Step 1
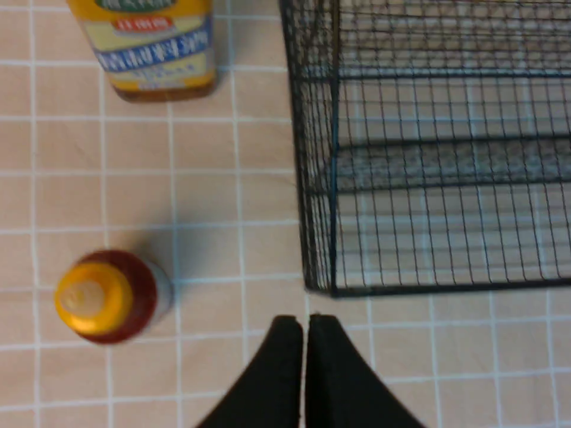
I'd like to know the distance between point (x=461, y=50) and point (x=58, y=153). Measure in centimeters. 32.6
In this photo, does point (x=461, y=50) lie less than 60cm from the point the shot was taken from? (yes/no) Yes
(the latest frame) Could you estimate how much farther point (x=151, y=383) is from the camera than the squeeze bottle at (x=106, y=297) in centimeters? 13.5
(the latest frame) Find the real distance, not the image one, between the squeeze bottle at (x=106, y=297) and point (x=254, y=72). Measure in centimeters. 23.6
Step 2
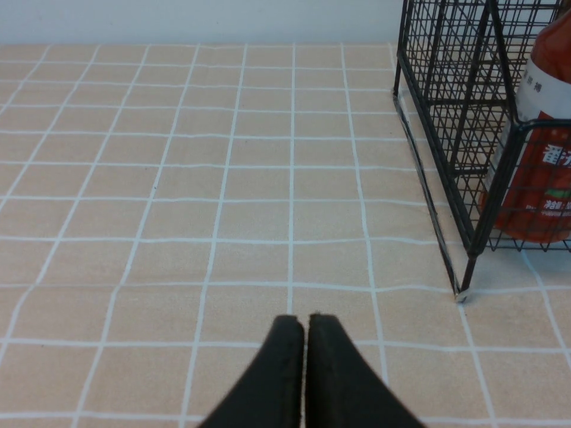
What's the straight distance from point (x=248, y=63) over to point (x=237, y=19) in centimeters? 6.2
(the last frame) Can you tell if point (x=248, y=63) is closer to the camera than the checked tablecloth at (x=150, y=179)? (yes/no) No
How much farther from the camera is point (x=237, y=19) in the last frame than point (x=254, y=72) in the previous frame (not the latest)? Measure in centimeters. 12.9
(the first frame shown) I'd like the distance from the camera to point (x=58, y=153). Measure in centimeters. 39.5
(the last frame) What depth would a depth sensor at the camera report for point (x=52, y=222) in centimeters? 35.0
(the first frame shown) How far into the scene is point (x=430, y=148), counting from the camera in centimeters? 42.9
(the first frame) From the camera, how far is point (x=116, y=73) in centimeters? 34.2
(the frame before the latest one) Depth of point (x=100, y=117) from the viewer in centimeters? 40.2
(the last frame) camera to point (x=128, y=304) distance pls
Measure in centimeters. 29.8
